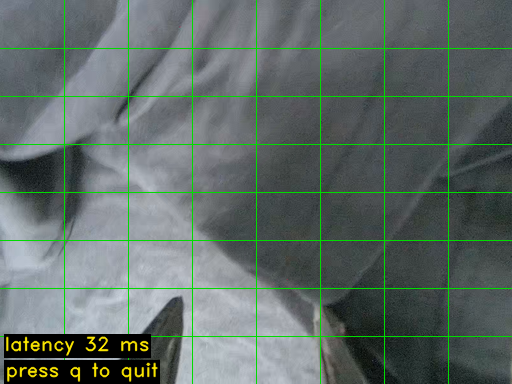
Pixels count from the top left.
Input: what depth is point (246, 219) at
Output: 12 cm
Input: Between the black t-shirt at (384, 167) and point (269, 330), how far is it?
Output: 10 cm
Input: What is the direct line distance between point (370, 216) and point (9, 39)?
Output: 20 cm
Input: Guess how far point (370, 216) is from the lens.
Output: 10 cm
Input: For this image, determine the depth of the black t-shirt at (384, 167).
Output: 9 cm
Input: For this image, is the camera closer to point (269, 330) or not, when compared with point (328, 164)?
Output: no
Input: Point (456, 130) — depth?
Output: 8 cm
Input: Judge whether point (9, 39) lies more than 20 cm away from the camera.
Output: no
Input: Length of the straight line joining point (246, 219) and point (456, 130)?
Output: 9 cm
